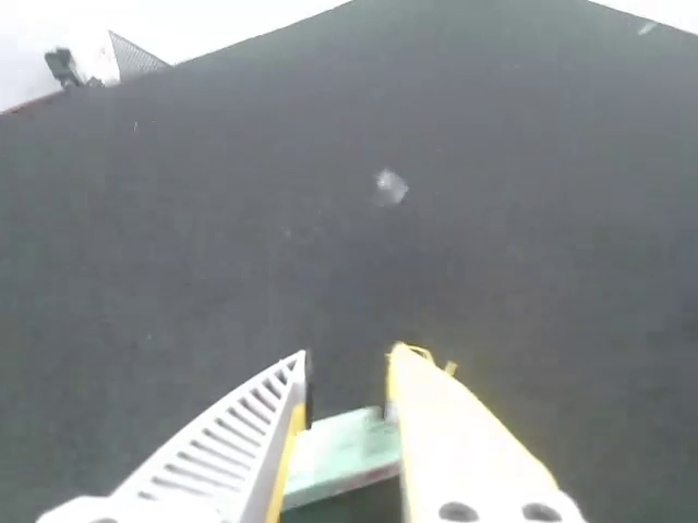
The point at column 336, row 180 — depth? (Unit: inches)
Relative to the camera, the point at column 336, row 180 sits at a depth of 9.2 inches.
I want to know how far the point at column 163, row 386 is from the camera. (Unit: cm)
The point at column 163, row 386 has a depth from the camera of 16.9 centimeters.
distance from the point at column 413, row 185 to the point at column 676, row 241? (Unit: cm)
The Euclidean distance from the point at column 413, row 185 to the point at column 676, row 241 measures 11.3 centimeters.
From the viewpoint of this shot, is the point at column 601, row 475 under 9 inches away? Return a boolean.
true
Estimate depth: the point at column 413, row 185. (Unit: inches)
The camera sees the point at column 413, row 185 at a depth of 9.1 inches.
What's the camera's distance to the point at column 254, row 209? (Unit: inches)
From the viewpoint of this photo, the point at column 254, row 209 is 8.8 inches away.
